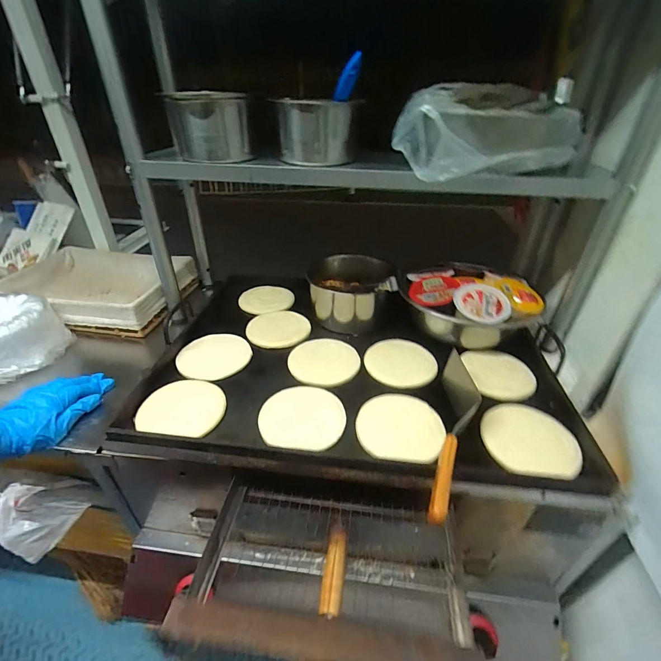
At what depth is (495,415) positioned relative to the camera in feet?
1.766

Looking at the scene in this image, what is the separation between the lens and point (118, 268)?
0.946 metres

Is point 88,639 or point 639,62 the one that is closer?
point 639,62

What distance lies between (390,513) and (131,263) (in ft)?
2.873

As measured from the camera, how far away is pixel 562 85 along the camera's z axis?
0.444m

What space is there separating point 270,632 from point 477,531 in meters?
0.311

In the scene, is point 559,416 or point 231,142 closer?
point 559,416

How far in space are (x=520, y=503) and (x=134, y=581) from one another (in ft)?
3.763

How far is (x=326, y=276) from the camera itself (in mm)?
856

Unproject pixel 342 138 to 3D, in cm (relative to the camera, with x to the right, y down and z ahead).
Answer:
(2.1, -34.0, 63.2)

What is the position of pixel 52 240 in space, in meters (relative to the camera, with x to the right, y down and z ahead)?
(-0.849, -0.276, 1.091)

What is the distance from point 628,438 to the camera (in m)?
0.493

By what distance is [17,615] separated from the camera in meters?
1.029

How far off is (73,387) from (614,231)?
90.6 centimetres

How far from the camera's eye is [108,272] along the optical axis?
0.952 m

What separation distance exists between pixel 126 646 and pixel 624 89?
1675 millimetres

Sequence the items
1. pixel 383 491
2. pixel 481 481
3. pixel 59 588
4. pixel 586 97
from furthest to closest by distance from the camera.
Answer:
pixel 59 588 > pixel 586 97 > pixel 383 491 > pixel 481 481

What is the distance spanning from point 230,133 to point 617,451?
2.652ft

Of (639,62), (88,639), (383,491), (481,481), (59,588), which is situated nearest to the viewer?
(481,481)

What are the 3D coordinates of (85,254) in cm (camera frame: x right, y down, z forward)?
(-68.3, -21.3, 99.8)

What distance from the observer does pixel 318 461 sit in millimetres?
456

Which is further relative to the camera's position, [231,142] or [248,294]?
[248,294]

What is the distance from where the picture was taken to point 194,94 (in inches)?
24.36
